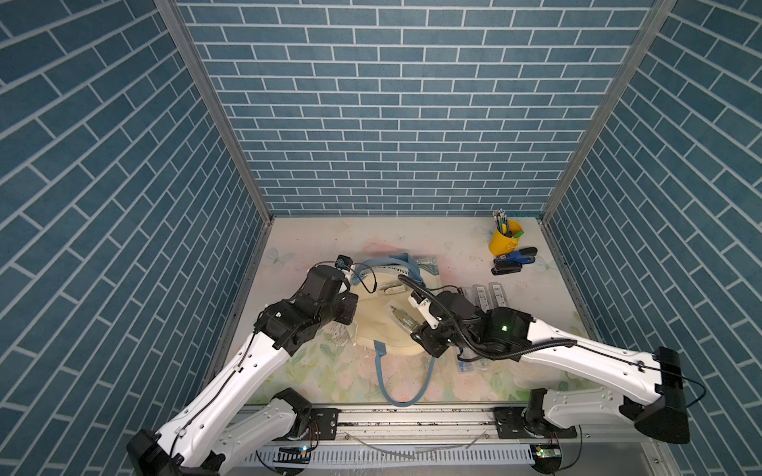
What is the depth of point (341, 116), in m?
0.947
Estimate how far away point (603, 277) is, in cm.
94.9
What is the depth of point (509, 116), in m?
0.944
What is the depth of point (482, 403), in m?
0.800
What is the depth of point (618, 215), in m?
0.873
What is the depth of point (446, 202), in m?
1.238
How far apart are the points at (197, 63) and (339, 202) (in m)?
0.619
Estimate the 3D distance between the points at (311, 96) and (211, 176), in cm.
39.5
